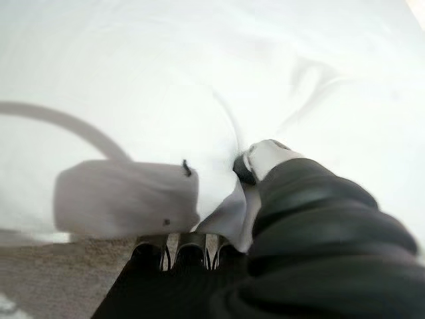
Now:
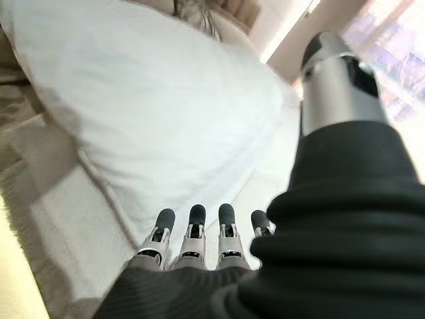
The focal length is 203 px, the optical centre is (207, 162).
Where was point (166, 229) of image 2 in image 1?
on the gripper
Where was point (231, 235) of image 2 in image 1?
on the gripper
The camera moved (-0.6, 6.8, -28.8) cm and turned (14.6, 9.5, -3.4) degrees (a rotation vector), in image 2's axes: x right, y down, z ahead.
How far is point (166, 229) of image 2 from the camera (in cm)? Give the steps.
In image 1: it moves with the camera, so can't triangulate
Depth ≈ 10.8 cm
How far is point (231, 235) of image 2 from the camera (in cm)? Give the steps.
In image 1: it moves with the camera, so can't triangulate
Depth ≈ 10.2 cm
